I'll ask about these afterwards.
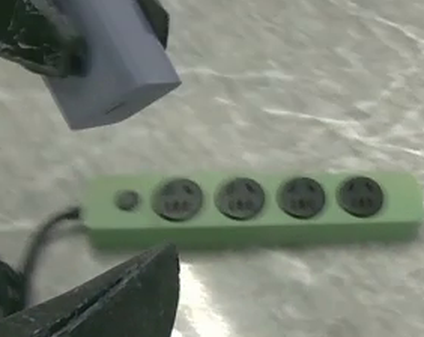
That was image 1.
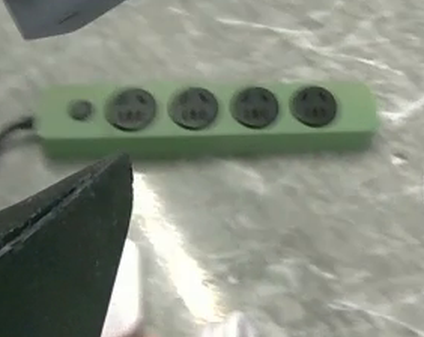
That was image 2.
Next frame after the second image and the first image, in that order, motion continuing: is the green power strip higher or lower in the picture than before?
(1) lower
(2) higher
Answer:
(1) lower
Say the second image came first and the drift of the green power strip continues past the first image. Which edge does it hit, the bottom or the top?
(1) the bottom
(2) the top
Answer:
(1) the bottom
